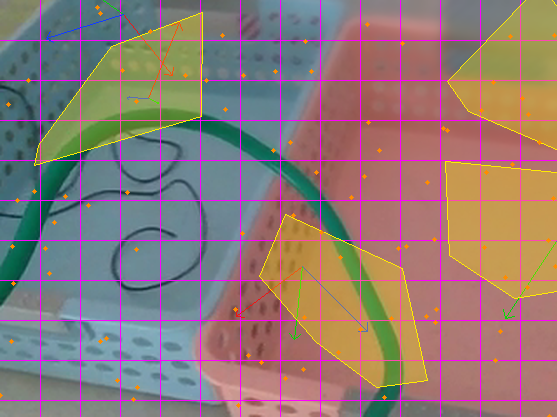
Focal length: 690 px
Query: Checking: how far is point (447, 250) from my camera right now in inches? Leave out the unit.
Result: 16.1
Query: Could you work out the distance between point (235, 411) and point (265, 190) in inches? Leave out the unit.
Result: 4.2
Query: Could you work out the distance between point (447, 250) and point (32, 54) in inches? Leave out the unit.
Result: 12.1
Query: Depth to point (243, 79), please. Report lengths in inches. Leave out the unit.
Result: 21.1
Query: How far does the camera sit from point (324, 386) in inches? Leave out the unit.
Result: 10.1
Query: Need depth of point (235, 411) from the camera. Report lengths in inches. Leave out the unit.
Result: 11.7
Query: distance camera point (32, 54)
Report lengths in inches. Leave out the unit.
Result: 19.3
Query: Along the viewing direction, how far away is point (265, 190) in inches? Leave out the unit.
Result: 13.3
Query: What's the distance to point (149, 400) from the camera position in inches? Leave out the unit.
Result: 14.0
